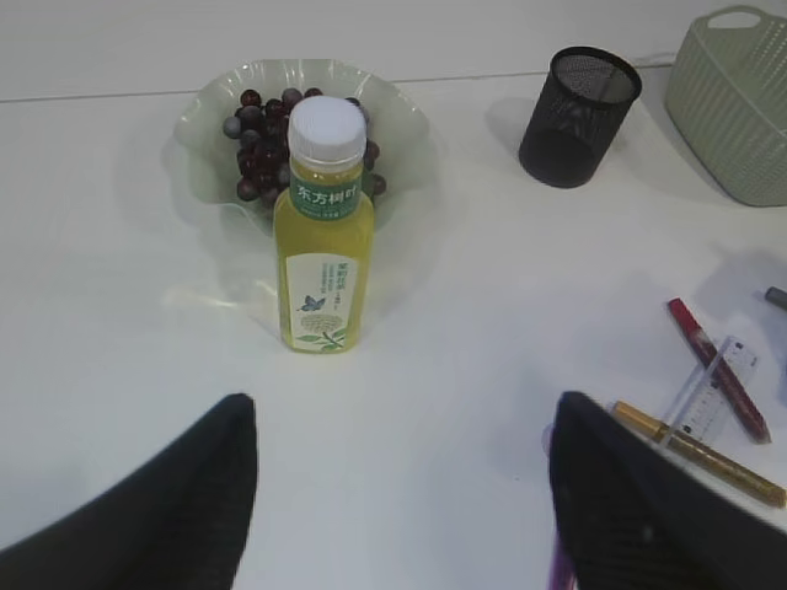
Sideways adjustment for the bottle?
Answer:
4.4 cm left.
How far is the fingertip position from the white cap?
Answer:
About 21.4 cm.
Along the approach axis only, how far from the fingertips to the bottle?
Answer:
About 23.2 cm.
